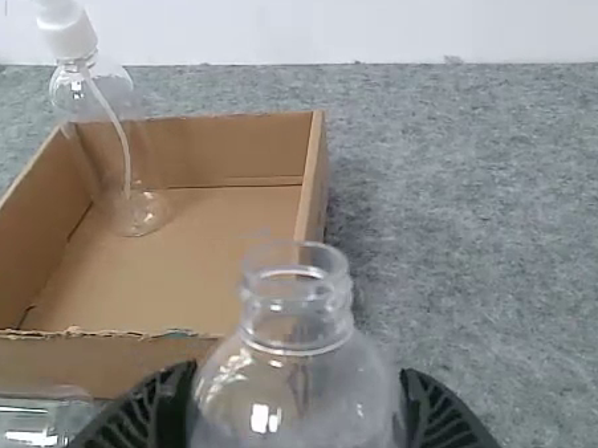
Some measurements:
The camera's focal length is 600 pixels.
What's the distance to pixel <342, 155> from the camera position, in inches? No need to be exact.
15 inches

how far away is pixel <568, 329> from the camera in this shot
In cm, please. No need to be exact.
26 centimeters

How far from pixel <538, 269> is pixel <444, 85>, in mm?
179 millimeters

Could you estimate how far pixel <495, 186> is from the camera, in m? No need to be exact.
0.34 meters

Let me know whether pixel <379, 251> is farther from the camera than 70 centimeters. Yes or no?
no

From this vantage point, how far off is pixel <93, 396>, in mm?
251 millimeters

